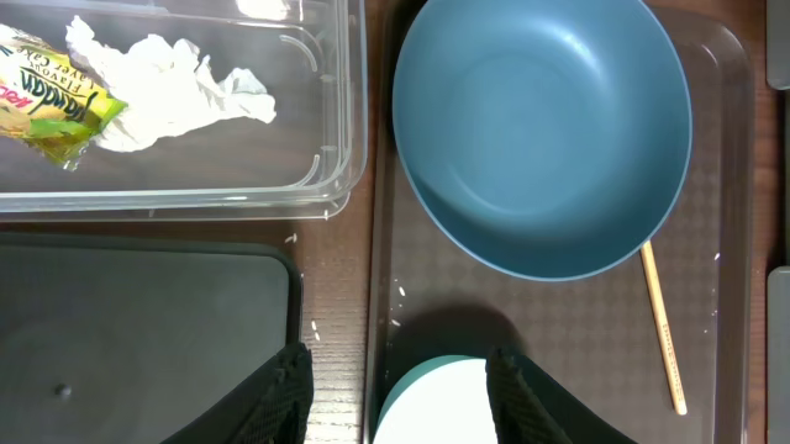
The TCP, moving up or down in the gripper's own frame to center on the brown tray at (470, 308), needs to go 4.2 inches down.
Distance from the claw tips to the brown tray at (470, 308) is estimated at 7.8 inches.
